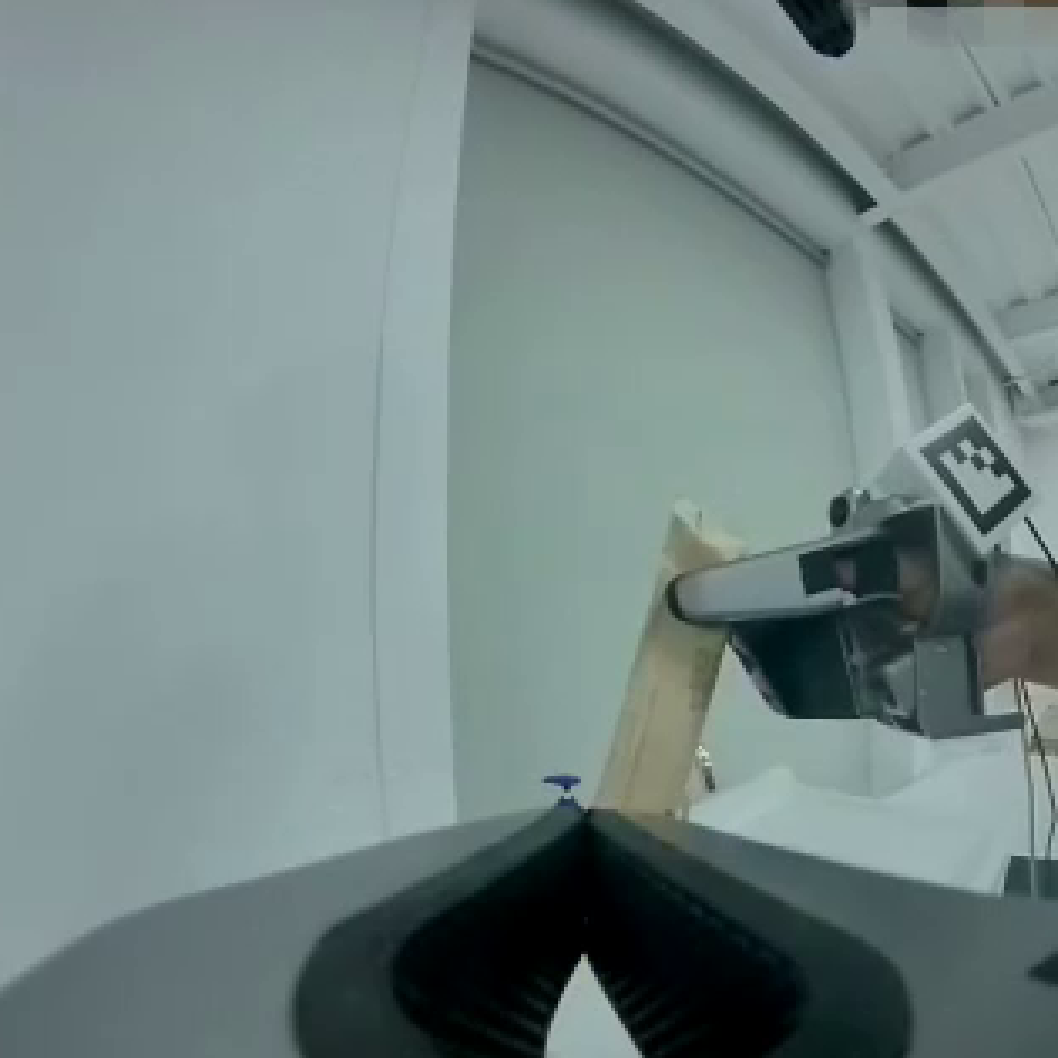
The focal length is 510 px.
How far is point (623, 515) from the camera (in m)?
1.01
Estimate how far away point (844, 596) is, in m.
0.21
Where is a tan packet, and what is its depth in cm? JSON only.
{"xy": [663, 693], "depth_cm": 24.1}
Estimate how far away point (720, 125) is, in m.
1.13
